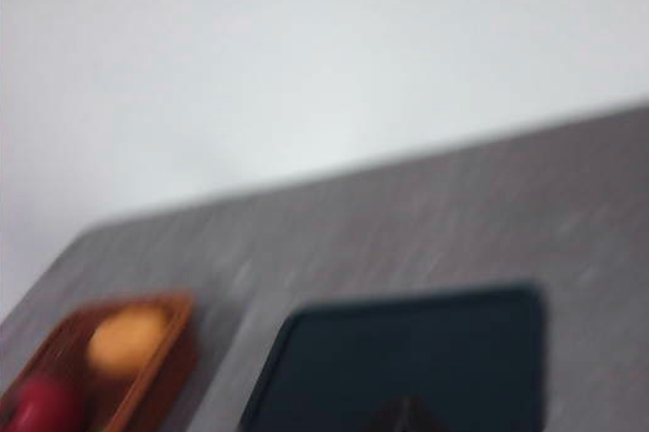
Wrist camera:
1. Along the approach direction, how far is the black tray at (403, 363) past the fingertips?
32.5 cm forward.
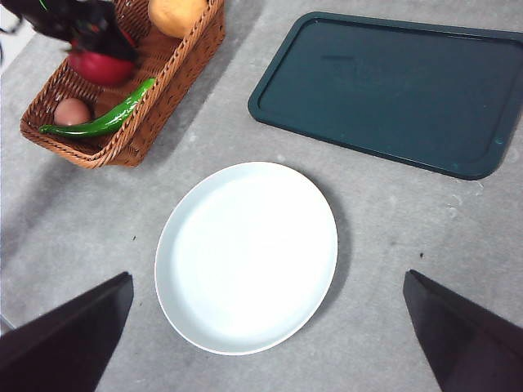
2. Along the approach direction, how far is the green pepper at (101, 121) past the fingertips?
35.4 cm forward.
